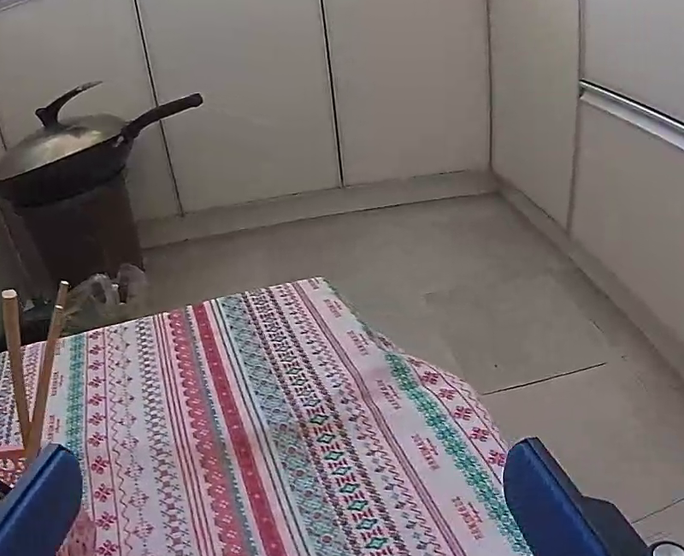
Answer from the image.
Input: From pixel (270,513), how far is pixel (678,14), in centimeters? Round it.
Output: Roughly 79 cm.
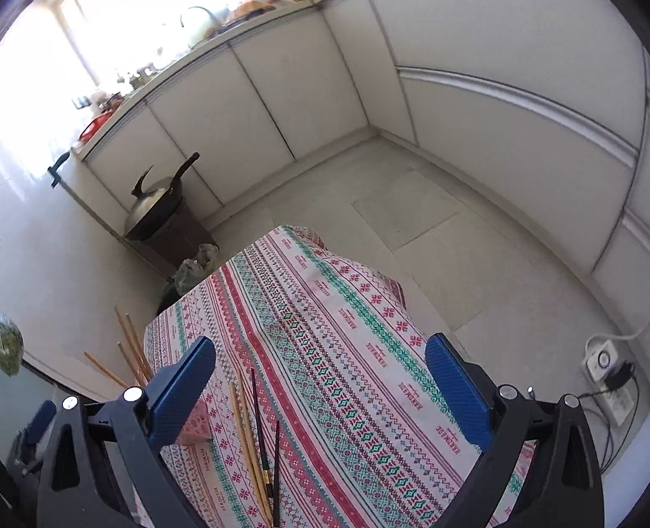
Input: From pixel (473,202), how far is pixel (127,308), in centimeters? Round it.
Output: Roughly 125 cm.
